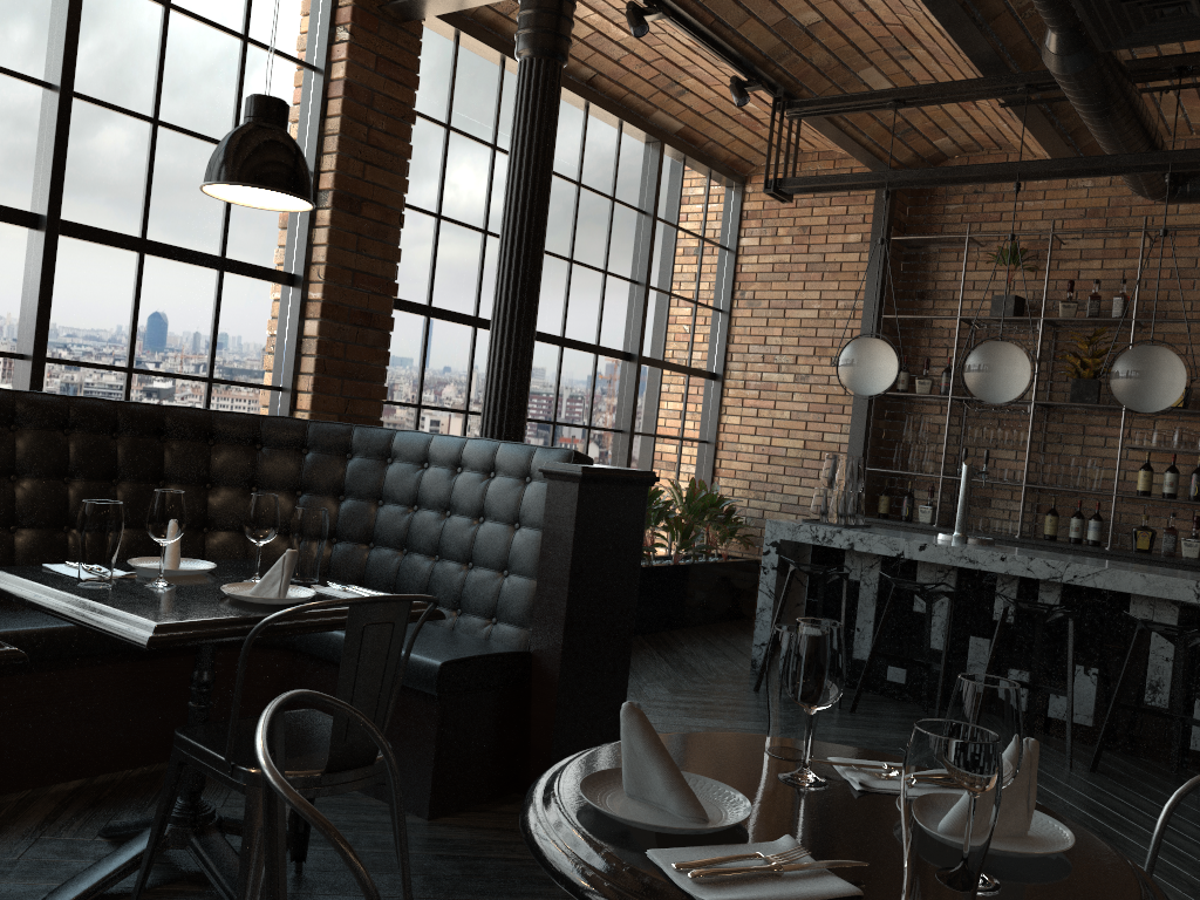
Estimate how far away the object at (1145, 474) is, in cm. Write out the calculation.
Edge pixels: (1146, 454), (1144, 497)
Physical size ≈ 27.8 cm
Size in pixels = √((1146 - 1144)² + (497 - 454)²) = 43 px
Focal length ≈ 1040 px
Depth = focal length × physical size / size in pixels = 1040 × 27.8 / 43 = 672.4 cm
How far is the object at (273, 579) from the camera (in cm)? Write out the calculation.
Edge pixels: (222, 592), (297, 550)
Physical size ≈ 21.6 cm
Size in pixels = √((297 - 222)² + (592 - 550)²) = 86 px
Depth = focal length × physical size / size in pixels = 1040 × 21.6 / 86 = 261.2 cm
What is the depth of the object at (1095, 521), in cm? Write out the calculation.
Edge pixels: (1098, 501), (1094, 546)
Physical size ≈ 30.1 cm
Size in pixels = √((1098 - 1094)² + (546 - 501)²) = 45 px
Depth = focal length × physical size / size in pixels = 1040 × 30.1 / 45 = 695.6 cm
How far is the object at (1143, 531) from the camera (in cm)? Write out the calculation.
Edge pixels: (1146, 513), (1146, 554)
Physical size ≈ 26.6 cm
Size in pixels = 554 - 513 = 41 px
Depth = focal length × physical size / size in pixels = 1040 × 26.6 / 41 = 674.7 cm
